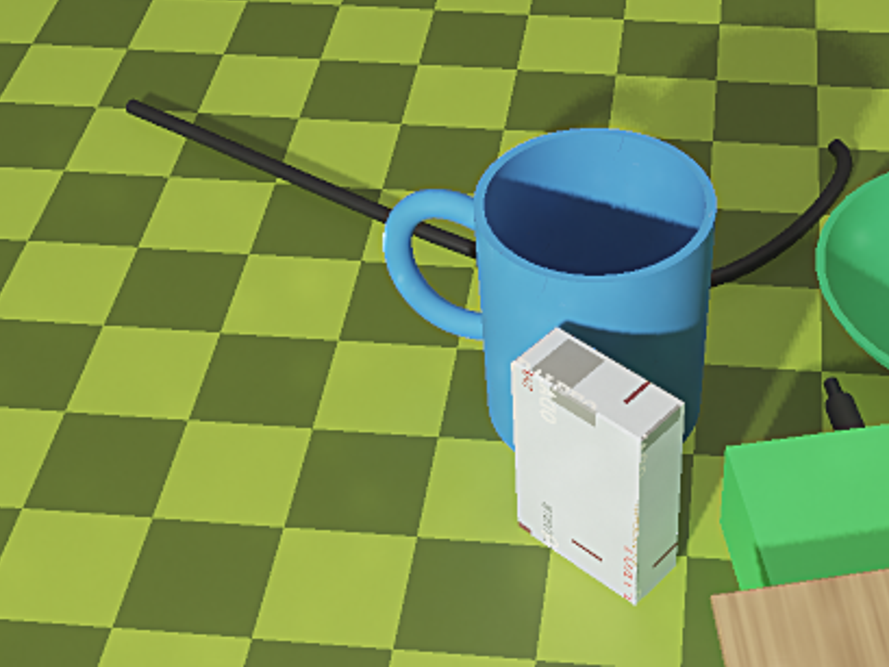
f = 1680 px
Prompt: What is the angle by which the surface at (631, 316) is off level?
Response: approximately 89°

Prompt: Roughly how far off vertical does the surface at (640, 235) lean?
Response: approximately 1°

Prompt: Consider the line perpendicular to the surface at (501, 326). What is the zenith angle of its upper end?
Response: approximately 89°

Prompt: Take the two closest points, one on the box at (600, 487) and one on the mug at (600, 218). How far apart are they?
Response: approximately 6 mm

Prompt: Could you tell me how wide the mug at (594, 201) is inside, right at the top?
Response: approximately 72 mm

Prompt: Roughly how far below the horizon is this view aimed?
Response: approximately 44°

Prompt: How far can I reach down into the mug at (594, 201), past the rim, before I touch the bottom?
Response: approximately 88 mm

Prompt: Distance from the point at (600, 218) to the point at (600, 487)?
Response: approximately 118 mm

